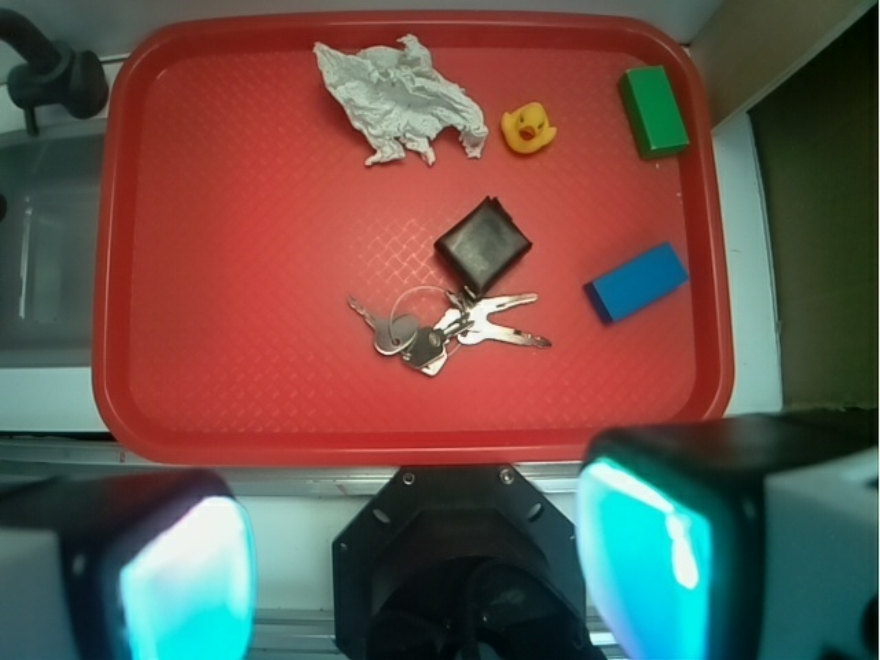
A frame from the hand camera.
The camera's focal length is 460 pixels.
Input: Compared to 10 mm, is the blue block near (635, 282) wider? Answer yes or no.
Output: Yes.
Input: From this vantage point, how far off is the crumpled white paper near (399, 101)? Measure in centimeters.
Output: I'd estimate 29.4 cm.
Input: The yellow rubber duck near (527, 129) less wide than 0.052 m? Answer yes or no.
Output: Yes.
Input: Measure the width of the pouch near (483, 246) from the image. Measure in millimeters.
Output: It measures about 48 mm.
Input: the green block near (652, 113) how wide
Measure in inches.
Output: 1.4 in, roughly.
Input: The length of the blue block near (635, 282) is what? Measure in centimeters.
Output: I make the blue block near (635, 282) about 6.4 cm.
